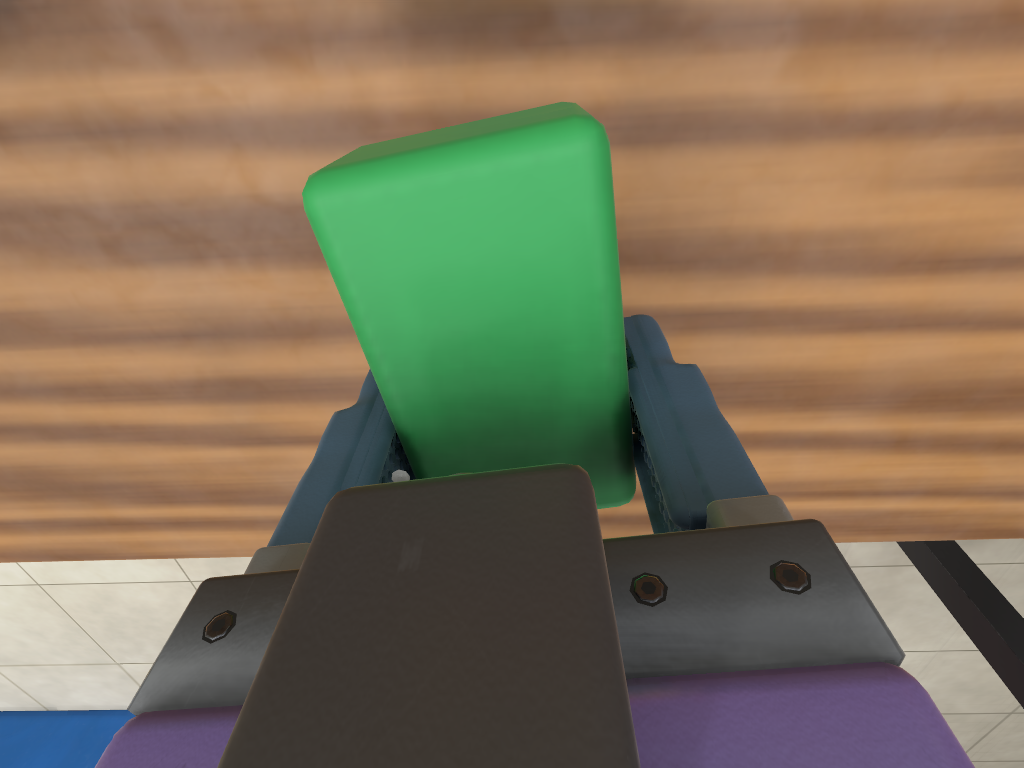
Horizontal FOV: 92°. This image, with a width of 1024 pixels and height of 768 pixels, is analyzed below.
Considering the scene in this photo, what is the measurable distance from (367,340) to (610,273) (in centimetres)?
5.4

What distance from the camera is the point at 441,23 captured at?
8.51 inches

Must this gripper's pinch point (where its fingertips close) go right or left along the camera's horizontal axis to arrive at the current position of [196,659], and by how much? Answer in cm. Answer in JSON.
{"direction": "left", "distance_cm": 4.5}

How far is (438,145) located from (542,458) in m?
0.075

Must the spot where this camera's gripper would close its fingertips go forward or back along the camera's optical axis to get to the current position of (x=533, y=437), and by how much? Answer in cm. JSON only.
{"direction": "back", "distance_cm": 3.6}

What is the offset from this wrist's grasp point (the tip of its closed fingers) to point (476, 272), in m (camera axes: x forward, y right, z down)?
(-0.060, -0.009, -0.018)

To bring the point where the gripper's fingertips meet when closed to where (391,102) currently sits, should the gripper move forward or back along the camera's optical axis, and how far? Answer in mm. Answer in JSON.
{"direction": "forward", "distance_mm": 75}

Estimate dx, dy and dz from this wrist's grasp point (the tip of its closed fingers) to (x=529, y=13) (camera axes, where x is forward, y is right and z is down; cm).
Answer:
(5.6, 0.6, -15.6)

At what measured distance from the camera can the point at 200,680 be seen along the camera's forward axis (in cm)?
6.5

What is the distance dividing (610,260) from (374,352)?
2.14 inches

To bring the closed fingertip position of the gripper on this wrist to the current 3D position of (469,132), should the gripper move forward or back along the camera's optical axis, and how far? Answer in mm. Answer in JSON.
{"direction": "back", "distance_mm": 63}

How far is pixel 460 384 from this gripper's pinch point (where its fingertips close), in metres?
0.047

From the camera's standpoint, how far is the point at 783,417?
0.337 metres

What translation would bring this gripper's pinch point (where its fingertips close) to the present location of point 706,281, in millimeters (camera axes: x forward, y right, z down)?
(124, 110, -54)

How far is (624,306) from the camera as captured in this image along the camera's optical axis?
0.292m

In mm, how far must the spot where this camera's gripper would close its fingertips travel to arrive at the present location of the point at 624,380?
50

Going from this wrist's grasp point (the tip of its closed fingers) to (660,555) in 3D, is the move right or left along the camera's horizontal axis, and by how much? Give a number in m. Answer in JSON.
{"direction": "right", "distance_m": 0.019}

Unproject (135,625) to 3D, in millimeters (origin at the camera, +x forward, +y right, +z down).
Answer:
(2048, -1564, 1003)

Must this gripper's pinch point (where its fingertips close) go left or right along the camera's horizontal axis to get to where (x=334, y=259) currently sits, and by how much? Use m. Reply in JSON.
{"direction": "left", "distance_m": 0.037}

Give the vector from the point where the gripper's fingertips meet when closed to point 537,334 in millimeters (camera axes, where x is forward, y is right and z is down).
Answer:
(-52, 4, -6)
